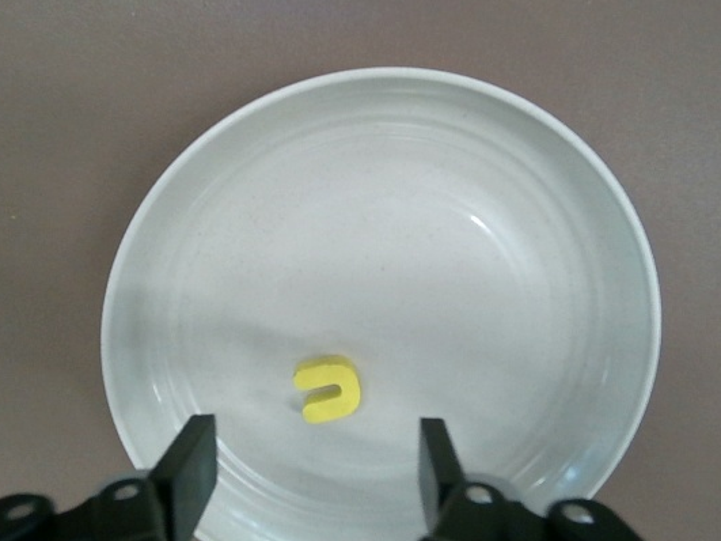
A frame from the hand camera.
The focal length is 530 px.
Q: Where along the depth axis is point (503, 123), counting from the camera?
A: 17.7 cm
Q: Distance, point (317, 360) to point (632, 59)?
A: 16.4 cm
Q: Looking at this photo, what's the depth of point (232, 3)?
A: 17.8 cm
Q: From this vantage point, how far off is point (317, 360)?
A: 20.7 cm
